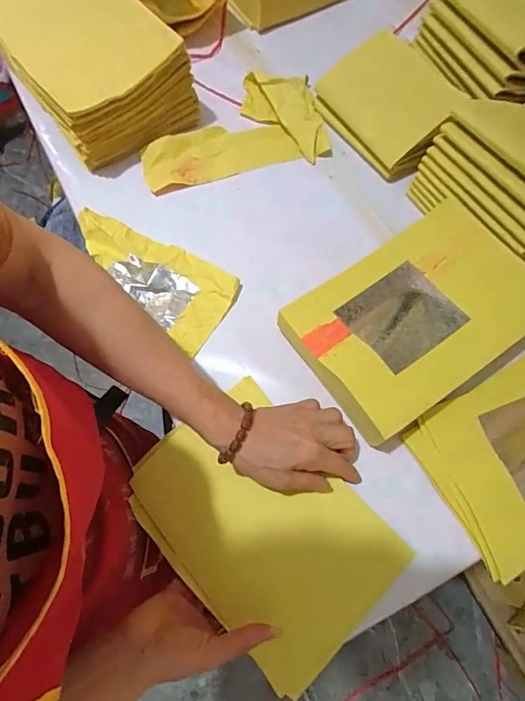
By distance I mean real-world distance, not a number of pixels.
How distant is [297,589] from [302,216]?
40.6 centimetres

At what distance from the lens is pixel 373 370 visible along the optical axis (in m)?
0.395

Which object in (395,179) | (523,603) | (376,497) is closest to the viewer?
(376,497)

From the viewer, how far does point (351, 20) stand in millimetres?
737

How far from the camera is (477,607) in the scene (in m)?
1.090

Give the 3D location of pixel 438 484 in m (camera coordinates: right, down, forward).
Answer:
(0.167, 0.129, 0.400)

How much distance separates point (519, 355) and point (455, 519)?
0.645ft

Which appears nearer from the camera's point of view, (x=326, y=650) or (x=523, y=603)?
(x=326, y=650)

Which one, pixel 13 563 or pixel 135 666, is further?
pixel 135 666

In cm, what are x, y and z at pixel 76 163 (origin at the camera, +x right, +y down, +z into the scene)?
(-25.8, -25.6, 61.0)

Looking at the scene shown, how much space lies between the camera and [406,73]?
1.842ft

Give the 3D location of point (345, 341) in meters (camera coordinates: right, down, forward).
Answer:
(0.079, -0.007, 0.410)

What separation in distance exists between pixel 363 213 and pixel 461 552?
0.390m

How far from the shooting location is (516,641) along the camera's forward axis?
995mm

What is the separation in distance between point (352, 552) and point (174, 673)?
0.176 meters

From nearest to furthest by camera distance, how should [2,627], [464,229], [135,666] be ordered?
[2,627], [135,666], [464,229]

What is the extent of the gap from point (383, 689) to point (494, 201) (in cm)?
118.9

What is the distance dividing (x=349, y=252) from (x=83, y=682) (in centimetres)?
46.5

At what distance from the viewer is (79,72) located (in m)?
0.728

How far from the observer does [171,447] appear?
41.1cm

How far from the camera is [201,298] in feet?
1.585

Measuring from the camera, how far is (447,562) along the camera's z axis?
37.4cm

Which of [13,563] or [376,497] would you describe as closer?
[13,563]
